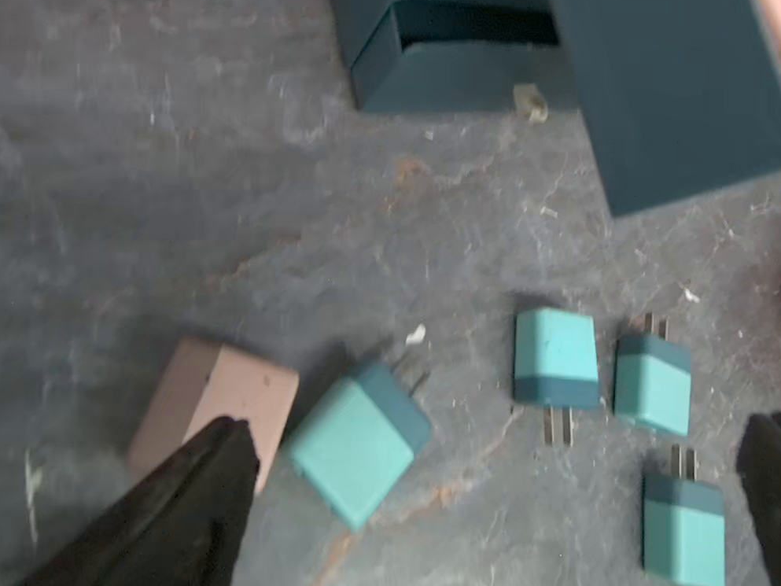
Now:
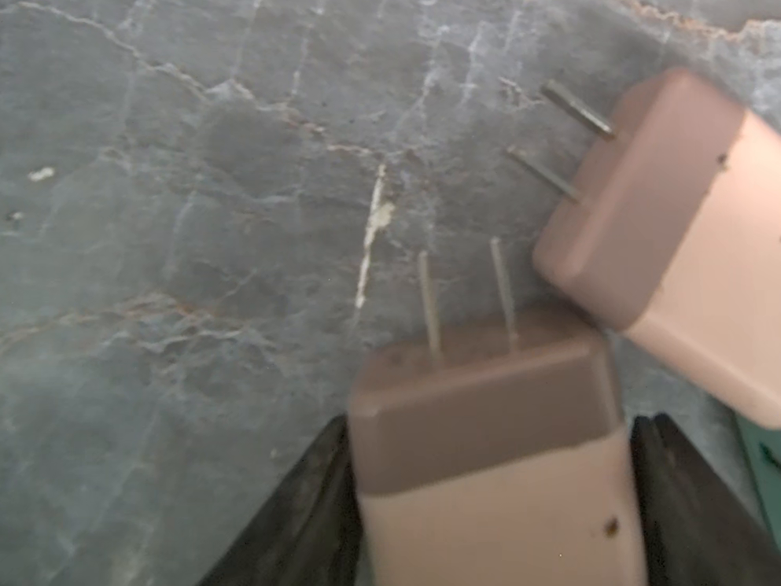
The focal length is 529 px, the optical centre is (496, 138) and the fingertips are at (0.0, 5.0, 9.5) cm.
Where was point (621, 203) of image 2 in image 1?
[154, 423]
